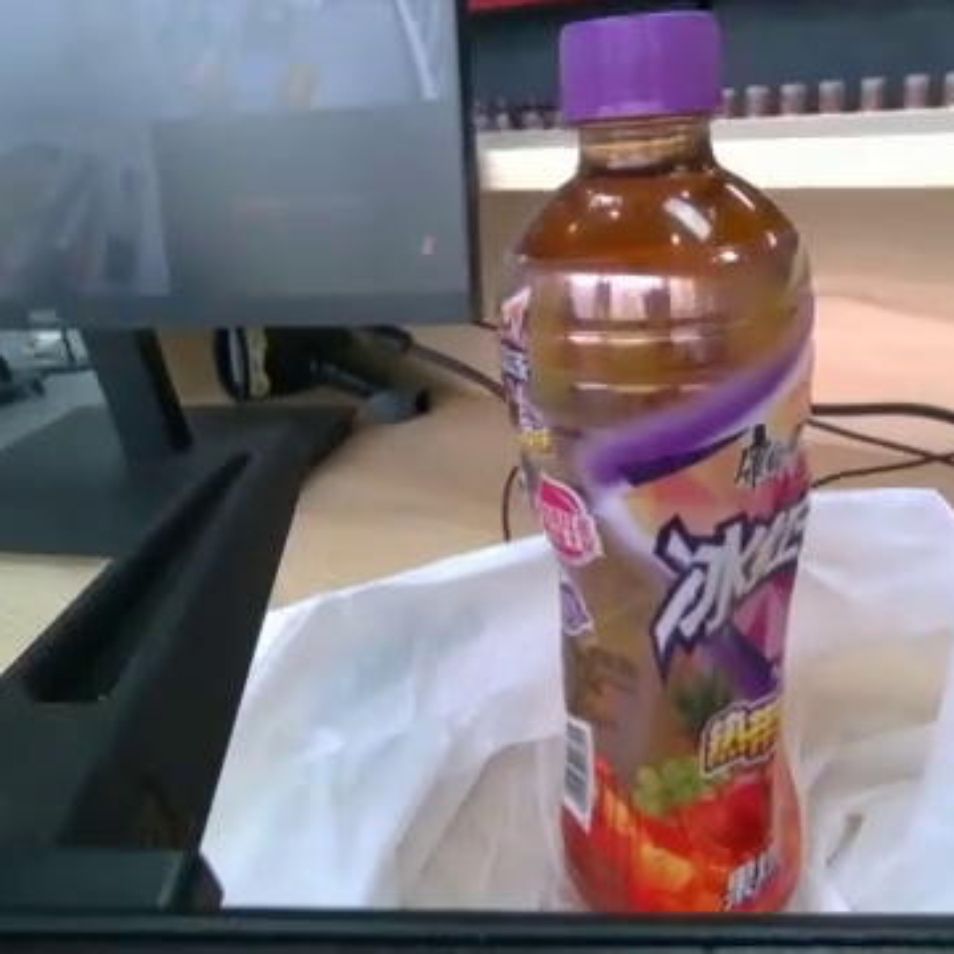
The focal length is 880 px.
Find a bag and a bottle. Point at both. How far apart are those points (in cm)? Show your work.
Bag: pixel (401, 743), depth ≈ 25.5 cm
Bottle: pixel (671, 478), depth ≈ 16.5 cm
Difference in the image plane ≈ 10.3 cm
Depth difference = 25.5 − 16.5 = 9.0 cm
Distance = √(difference in the image plane² + depth difference²) = √(10.3² + 9.0²) = 13.7 cm
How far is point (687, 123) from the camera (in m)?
0.160
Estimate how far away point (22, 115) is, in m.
0.454
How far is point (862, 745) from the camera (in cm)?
24.4
